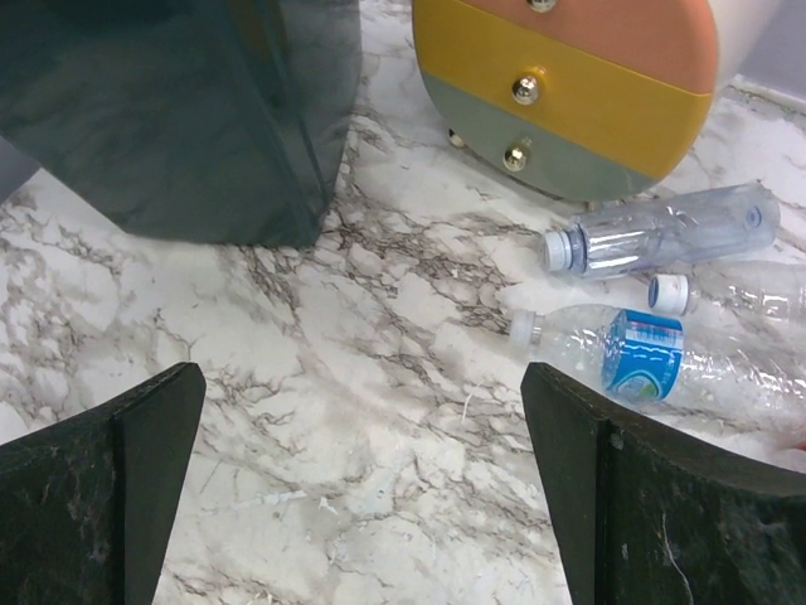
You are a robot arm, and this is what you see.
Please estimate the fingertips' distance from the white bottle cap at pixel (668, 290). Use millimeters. 348 mm
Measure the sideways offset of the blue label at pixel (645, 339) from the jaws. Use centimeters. right by 19.1 cm
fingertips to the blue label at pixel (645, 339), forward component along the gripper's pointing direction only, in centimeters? 14.2 cm
